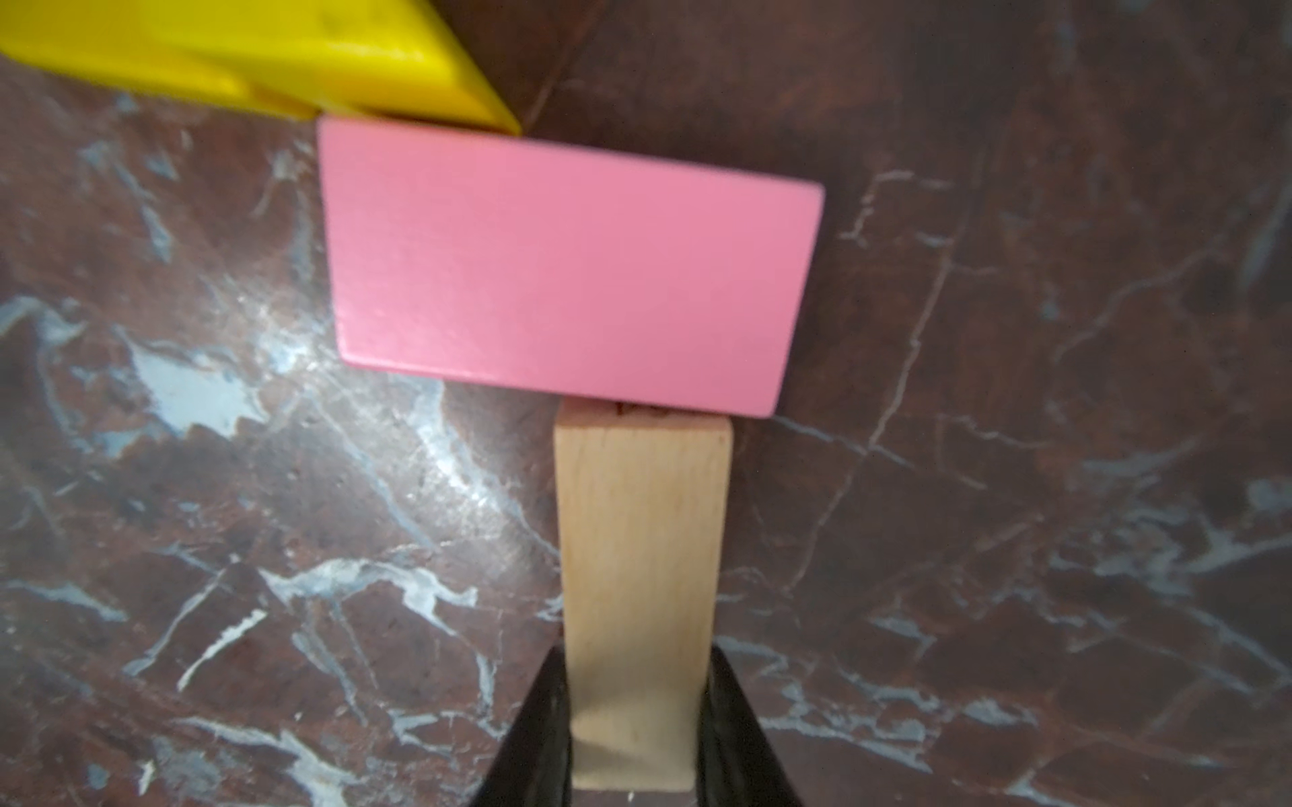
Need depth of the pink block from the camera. Approximately 57 millimeters.
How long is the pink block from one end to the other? My estimate is 60 millimeters.
